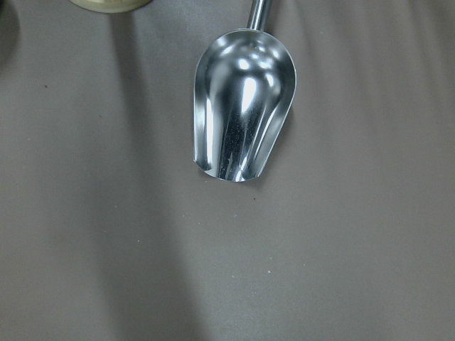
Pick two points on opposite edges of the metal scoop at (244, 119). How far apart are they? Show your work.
Actual size ≈ 14.9 cm
Edge pixels: (244, 28), (244, 180)
Size in the image = 180 - 28 = 152 px
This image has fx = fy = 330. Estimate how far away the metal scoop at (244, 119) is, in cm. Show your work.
Depth = focal length · actual size / size in the image = 330 · 14.9 / 152 = 32.3 cm
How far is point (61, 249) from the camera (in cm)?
34.7
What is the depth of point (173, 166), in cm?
35.0
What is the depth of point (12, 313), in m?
0.345
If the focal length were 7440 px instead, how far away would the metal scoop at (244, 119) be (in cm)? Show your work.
Depth = focal length · actual size / size in the image = 7440 · 14.9 / 152 = 729.3 cm
